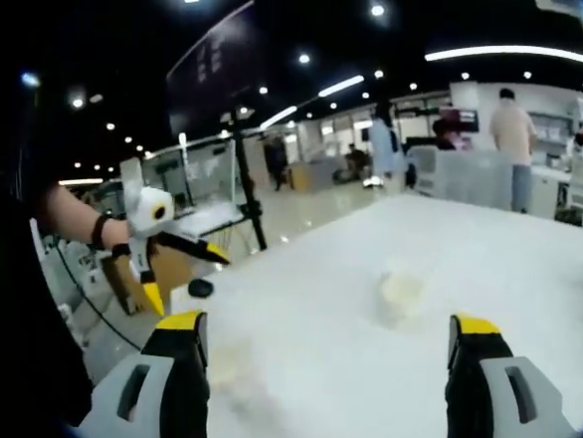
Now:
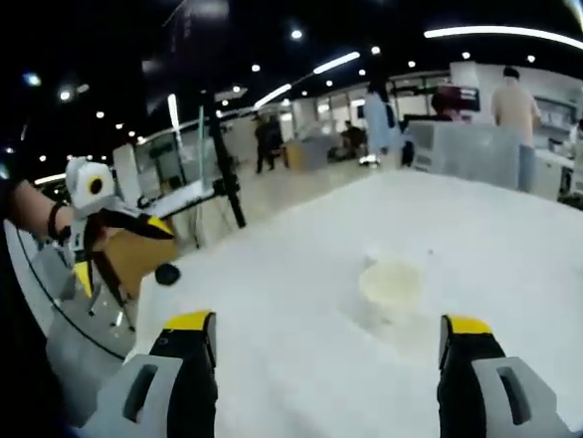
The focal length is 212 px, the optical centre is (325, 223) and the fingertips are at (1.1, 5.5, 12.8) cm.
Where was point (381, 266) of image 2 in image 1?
[393, 279]
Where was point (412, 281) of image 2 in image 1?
[420, 292]
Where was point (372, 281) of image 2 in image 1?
[385, 293]
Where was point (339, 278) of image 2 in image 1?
[358, 290]
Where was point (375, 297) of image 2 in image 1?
[388, 307]
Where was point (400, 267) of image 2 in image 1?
[409, 280]
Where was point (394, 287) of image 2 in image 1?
[404, 298]
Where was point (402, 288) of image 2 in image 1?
[411, 298]
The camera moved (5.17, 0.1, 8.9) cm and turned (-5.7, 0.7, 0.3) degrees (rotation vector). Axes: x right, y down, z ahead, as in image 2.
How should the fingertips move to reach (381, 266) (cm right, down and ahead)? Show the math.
In image 1: (393, 279)
Lens distortion: too large to triangulate
Depth ≈ 25.4 cm
Right of the camera ≈ 6.9 cm
Down from the camera ≈ 5.3 cm
From the fingertips = (right, down, depth) - fingertips = (6.9, 5.3, 25.4) - (1.1, 5.5, 12.8) = (5.8, -0.2, 12.6) cm
Between the fingers? no
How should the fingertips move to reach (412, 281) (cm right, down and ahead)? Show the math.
In image 1: (420, 292)
Lens distortion: too large to triangulate
Depth ≈ 22.3 cm
Right of the camera ≈ 9.9 cm
Down from the camera ≈ 6.6 cm
From the fingertips = (right, down, depth) - fingertips = (9.9, 6.6, 22.3) - (1.1, 5.5, 12.8) = (8.8, 1.1, 9.5) cm
Between the fingers? no
